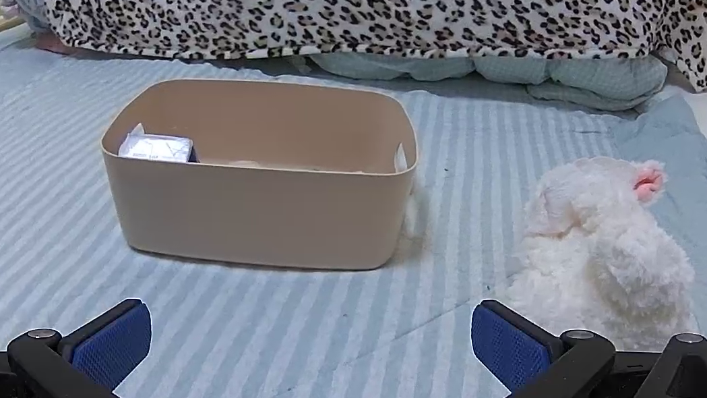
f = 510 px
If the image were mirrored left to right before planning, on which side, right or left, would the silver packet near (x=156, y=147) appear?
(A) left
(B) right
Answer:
B
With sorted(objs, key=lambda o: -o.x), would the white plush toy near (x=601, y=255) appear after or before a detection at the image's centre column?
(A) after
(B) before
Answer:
B
